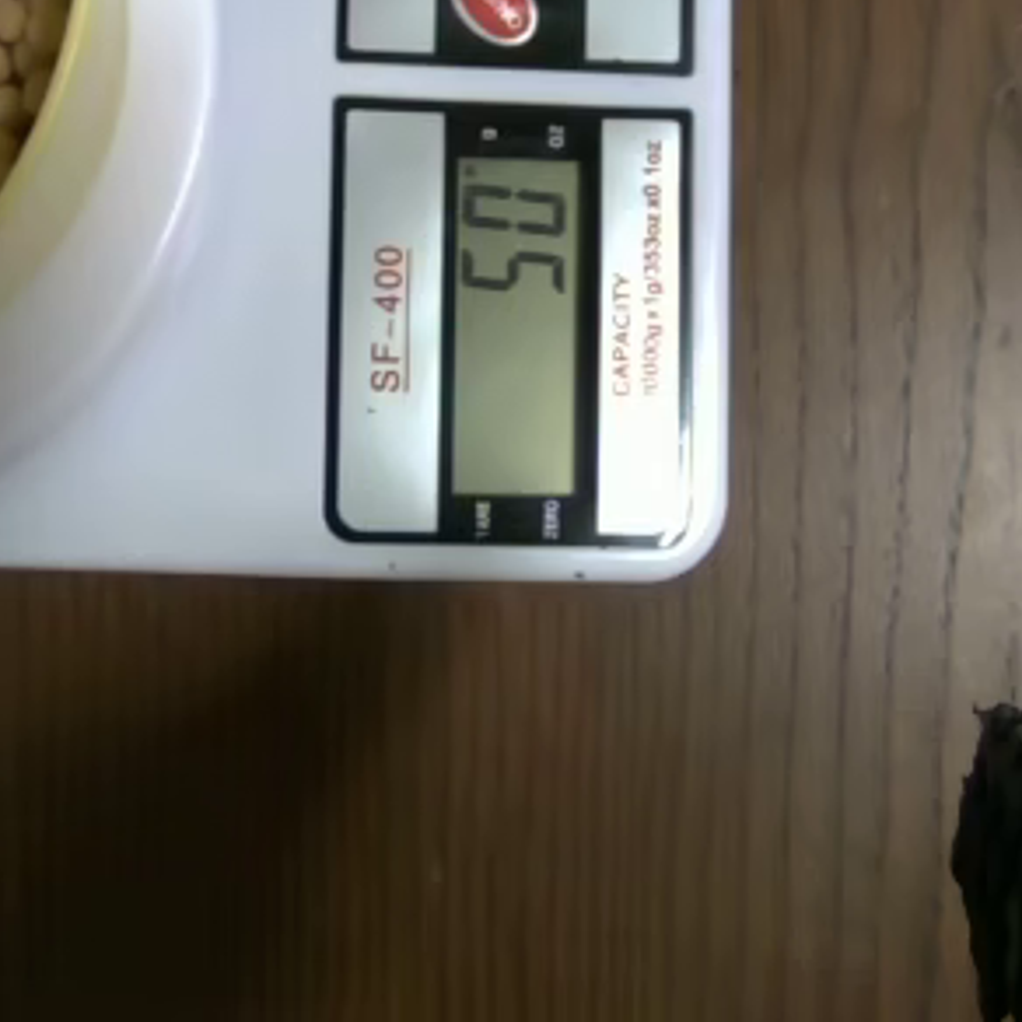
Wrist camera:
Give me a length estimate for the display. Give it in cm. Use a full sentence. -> The longest visible dimension of the display is 5.1 centimetres.
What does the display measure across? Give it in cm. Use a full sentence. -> A grasp on the display requires a jaw opening of about 1.8 centimetres.
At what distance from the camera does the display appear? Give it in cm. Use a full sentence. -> Measured from the camera, the display is 17.7 centimetres away.
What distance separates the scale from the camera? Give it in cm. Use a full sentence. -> The scale appears at a camera distance of 17.4 centimetres.
